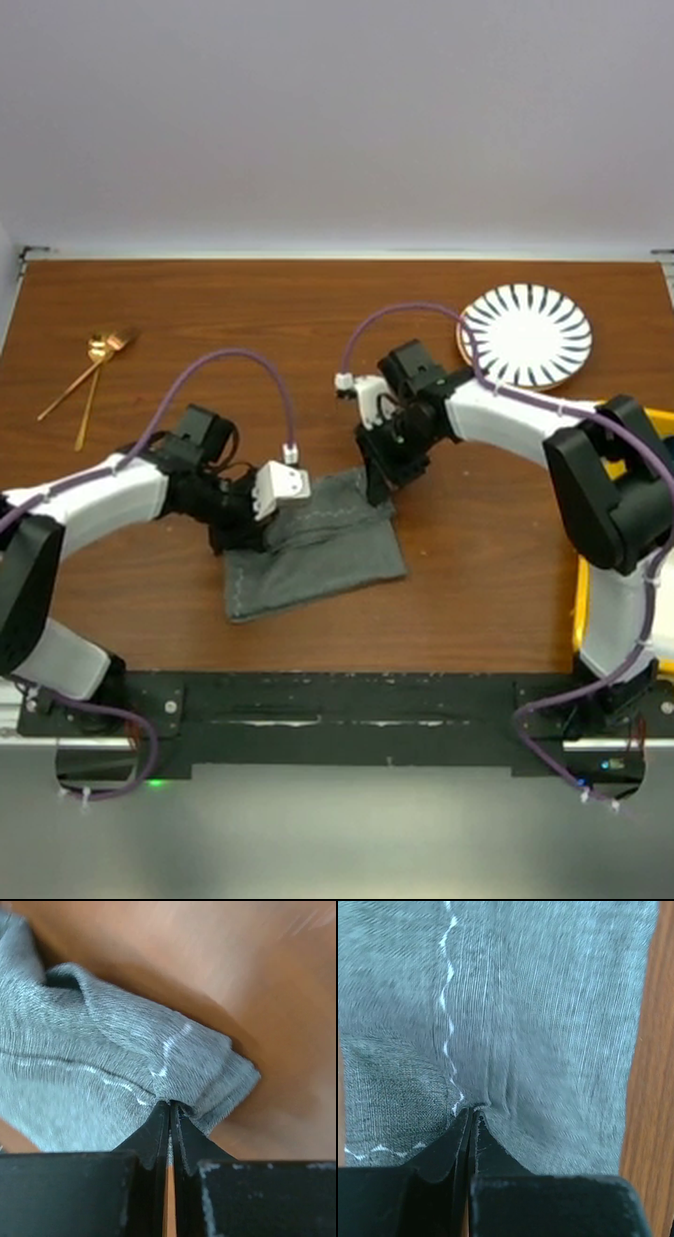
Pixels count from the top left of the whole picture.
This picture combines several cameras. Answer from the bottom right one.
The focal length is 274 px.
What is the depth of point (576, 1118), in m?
0.16
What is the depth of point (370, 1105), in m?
0.14
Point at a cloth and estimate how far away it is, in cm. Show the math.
Pixel: (540, 1027)
Opposite edges: (340, 1038), (635, 1038)
Apparent size = 635 - 340 = 295 px
Real size: about 16.7 cm
Depth = focal length * real size / apparent size = 274 * 16.7 / 295 = 15.5 cm
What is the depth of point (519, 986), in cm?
14.5
